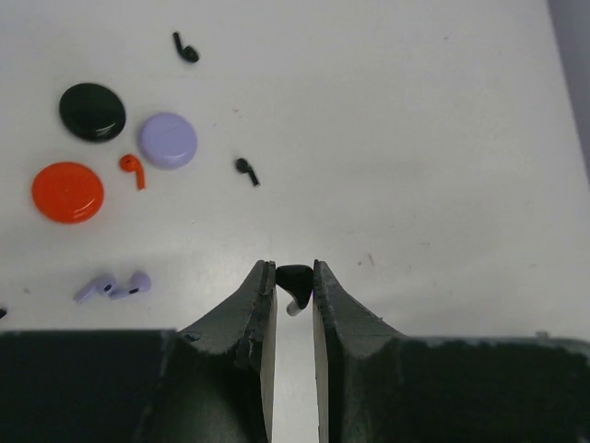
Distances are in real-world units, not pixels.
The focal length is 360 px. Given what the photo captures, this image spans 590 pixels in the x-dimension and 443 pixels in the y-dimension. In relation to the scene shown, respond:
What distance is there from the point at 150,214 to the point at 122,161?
0.050 meters

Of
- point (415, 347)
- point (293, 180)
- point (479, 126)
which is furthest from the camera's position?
point (479, 126)

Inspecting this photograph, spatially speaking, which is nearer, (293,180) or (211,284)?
(211,284)

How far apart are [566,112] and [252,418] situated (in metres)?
0.760

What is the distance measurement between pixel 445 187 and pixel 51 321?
1.472ft

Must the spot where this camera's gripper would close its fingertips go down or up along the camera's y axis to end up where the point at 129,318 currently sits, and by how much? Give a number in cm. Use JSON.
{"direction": "down", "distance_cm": 6.0}

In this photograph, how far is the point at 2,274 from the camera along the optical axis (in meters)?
0.266

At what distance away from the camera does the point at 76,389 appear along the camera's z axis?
0.101ft

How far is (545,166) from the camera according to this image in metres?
0.572

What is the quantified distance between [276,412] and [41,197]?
27.2 cm

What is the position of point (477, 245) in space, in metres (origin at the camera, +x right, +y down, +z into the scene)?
(0.246, 0.027, 0.484)

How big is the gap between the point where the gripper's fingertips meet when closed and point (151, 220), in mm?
209

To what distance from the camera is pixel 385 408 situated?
4.3cm

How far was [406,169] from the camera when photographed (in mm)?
446

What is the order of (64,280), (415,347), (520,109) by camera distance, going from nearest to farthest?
(415,347) < (64,280) < (520,109)

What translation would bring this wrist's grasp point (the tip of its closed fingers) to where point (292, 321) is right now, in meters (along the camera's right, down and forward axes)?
(-0.003, 0.078, 0.210)

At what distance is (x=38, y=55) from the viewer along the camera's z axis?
0.293m

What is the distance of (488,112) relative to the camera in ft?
1.729

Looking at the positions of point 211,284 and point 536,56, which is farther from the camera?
point 536,56

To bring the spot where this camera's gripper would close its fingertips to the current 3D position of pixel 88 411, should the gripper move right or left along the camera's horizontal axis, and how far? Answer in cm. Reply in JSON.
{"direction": "left", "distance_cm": 1.7}

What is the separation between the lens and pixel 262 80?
0.376 m

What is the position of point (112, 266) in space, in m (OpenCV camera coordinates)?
(-0.151, 0.034, 0.297)

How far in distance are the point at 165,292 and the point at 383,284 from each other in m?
0.234

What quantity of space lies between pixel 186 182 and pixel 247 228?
7.1cm

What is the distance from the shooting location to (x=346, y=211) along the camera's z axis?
0.401 metres

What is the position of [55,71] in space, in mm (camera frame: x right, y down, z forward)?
(-199, -127, 297)

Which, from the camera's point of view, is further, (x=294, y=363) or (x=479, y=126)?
(x=479, y=126)
